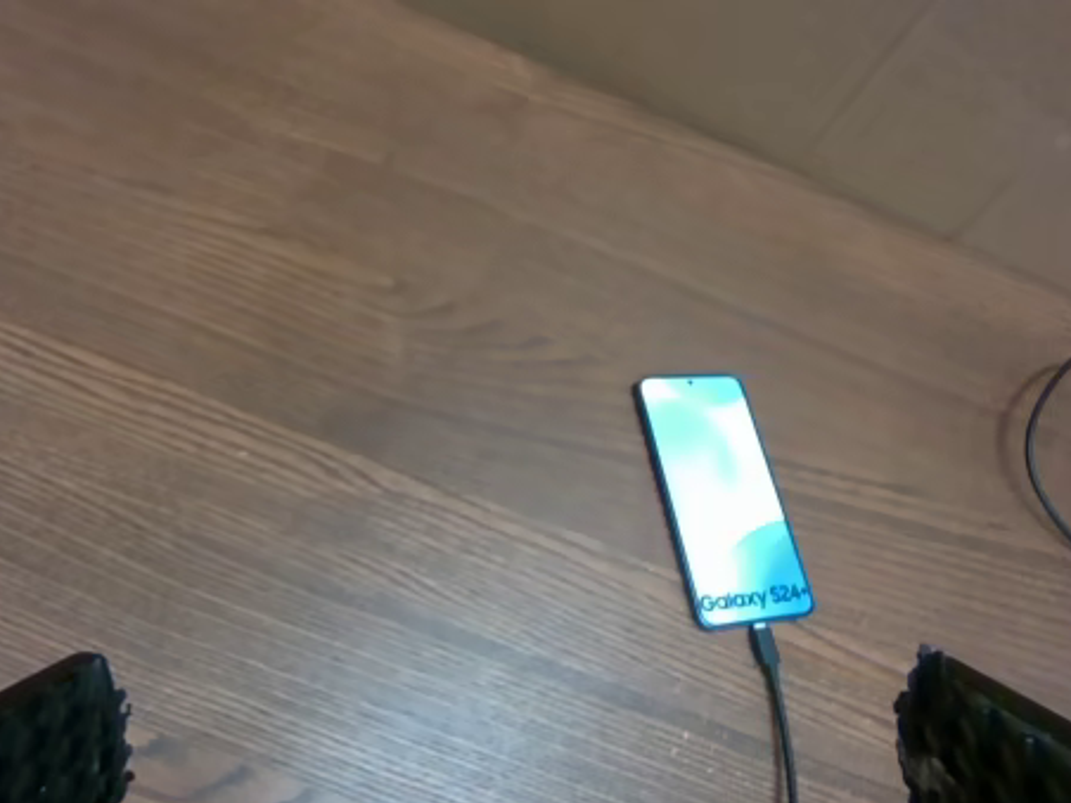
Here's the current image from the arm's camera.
(1) camera to the phone distance pls
Answer in a sentence.
Solution: In camera coordinates, the phone has a depth of 44.7 centimetres.
